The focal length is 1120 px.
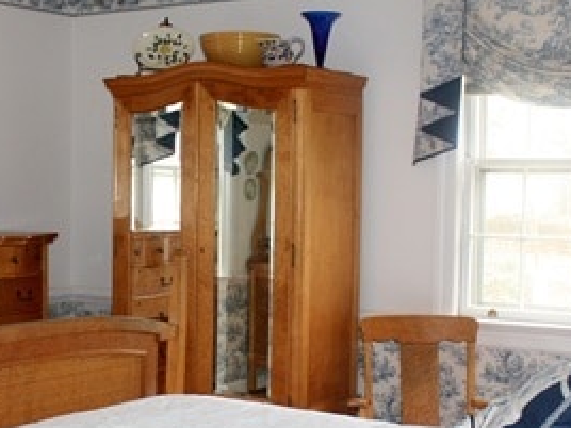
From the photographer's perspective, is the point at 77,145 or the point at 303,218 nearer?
the point at 303,218

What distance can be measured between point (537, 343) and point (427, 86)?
114 centimetres

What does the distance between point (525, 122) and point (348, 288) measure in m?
1.00

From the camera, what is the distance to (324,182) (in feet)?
15.3

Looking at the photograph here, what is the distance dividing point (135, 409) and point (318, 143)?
6.03 feet

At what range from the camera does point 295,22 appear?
202 inches

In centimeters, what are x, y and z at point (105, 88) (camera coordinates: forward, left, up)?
(552, 89, 62)

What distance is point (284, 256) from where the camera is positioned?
457cm

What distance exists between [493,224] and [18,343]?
2.38m

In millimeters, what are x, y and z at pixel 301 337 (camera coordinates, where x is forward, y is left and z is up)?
(4548, -63, -500)

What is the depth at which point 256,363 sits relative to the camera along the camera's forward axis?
4.65 metres

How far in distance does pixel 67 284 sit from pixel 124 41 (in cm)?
128

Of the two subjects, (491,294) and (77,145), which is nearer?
(491,294)

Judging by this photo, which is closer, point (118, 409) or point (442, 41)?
point (118, 409)

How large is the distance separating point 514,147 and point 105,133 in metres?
2.05

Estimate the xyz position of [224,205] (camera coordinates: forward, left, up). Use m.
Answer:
(4.74, 0.26, 0.04)

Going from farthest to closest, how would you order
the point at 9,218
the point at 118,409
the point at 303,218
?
1. the point at 9,218
2. the point at 303,218
3. the point at 118,409

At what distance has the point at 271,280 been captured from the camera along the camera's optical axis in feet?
15.1

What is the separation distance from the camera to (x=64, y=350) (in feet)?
10.8

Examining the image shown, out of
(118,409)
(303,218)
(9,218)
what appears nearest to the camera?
(118,409)

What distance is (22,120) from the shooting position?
17.9 feet

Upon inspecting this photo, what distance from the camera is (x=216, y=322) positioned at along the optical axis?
4749 mm

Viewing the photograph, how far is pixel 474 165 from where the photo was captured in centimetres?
482
